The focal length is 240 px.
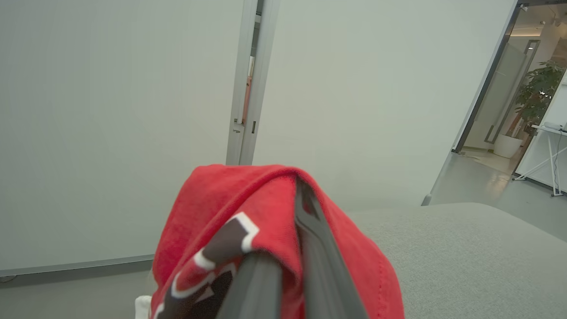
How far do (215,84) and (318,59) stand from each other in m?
0.30

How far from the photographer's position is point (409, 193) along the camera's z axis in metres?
1.11

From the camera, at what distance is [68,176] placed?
54.3 cm

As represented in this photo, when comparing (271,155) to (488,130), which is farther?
(488,130)

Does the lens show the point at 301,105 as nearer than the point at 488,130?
Yes

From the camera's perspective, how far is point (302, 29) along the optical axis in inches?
24.74

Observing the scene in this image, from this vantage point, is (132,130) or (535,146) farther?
(535,146)

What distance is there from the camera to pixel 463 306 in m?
0.35

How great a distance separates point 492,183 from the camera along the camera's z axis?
102.56 inches

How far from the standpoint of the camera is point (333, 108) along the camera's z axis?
30.12 inches

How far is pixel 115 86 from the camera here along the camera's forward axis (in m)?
0.52

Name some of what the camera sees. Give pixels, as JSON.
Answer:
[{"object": "jersey", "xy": [246, 218]}]

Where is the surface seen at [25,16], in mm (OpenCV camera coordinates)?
(-477, -266, 410)

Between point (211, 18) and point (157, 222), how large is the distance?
558 mm

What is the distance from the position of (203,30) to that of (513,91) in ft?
16.29

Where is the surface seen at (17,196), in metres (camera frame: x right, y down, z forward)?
(-0.609, 0.085, 0.513)

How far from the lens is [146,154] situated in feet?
1.96

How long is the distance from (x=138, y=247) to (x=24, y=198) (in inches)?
11.59
